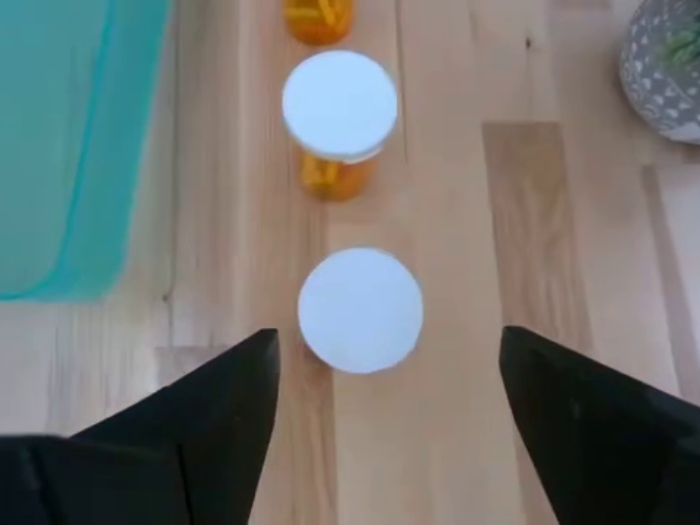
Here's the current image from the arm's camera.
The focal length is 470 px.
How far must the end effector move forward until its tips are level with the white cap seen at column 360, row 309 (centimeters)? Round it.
6cm from the fingertips.
